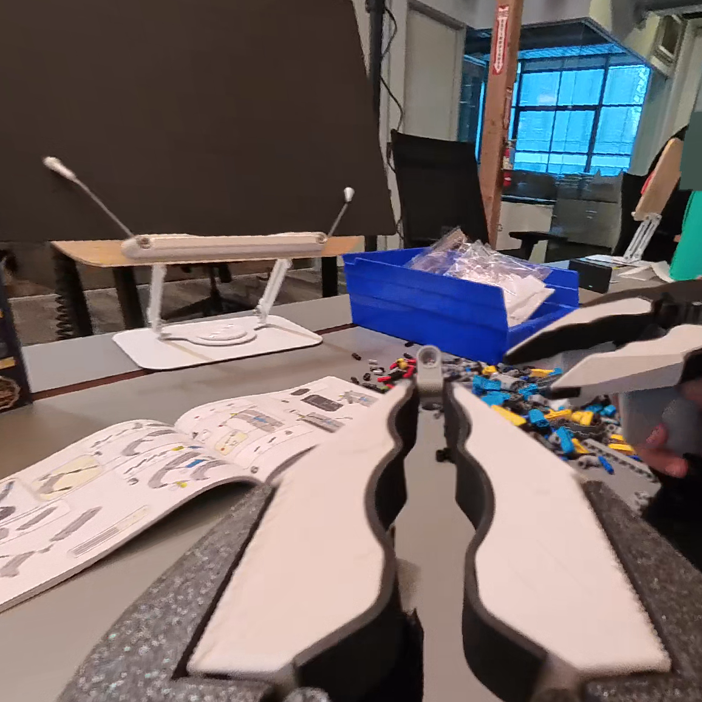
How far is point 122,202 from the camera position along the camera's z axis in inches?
21.38

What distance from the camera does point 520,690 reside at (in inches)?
2.41

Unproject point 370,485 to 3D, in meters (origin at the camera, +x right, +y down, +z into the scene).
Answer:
(0.004, 0.027, 0.092)

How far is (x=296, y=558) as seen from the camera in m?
0.08

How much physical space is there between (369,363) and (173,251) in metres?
0.23

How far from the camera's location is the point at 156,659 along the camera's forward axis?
0.06 metres

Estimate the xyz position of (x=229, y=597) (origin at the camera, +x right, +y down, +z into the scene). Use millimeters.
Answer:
(-18, 37, 71)

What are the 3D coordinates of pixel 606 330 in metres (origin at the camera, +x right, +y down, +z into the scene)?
(0.143, -0.010, 0.259)

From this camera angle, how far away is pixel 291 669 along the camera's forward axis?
59 millimetres

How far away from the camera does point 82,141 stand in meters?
0.54

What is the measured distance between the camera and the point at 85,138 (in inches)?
21.16

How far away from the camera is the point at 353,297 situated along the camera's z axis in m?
0.77

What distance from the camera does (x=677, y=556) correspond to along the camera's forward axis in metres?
0.07
